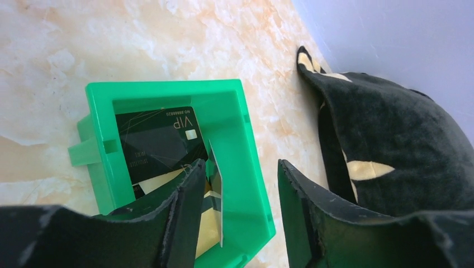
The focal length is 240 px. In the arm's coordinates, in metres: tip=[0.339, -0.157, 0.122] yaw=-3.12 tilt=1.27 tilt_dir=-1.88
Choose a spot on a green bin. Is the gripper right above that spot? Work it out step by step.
Green bin: pixel (242, 167)
Going straight down, the gripper lands at: (154, 175)
Gap right in the picture ≈ 0.047 m
Gap up in the picture ≈ 0.006 m
Picture right, in the arm's axes = (cos(yaw), sin(yaw)) = (cos(-3.12), sin(-3.12)) = (-1.000, -0.022)
Picture up, in the arm's axes = (-sin(yaw), cos(yaw)) = (0.022, -1.000)
Move = gap right · picture right + gap up · picture up = 0.047 · (-1.000, -0.022) + 0.006 · (0.022, -1.000) = (-0.047, -0.007) m
New position = tip + move = (0.339, -0.157) + (-0.047, -0.007) = (0.292, -0.164) m
Distance to move = √((-0.047)² + (-0.007)²) = 0.048 m
Lined up (within 0.02 m)? 0.048 ≥ 0.02, so no
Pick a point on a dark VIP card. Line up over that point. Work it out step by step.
Dark VIP card: pixel (162, 142)
Going straight down, the gripper lands at: (154, 175)
Gap right in the picture ≈ -0.012 m (measured in the arm's xy plane; from this camera angle, the point appears right of the landing spot)
Gap up in the picture ≈ 0.025 m
Picture right, in the arm's axes = (cos(yaw), sin(yaw)) = (cos(-3.12), sin(-3.12)) = (-1.000, -0.022)
Picture up, in the arm's axes = (-sin(yaw), cos(yaw)) = (0.022, -1.000)
Move = gap right · picture right + gap up · picture up = -0.012 · (-1.000, -0.022) + 0.025 · (0.022, -1.000) = (0.013, -0.025) m
New position = tip + move = (0.339, -0.157) + (0.013, -0.025) = (0.352, -0.182) m
Distance to move = √(0.013² + (-0.025)²) = 0.028 m
Lined up before moving (within 0.02 m)? 0.028 ≥ 0.02, so no
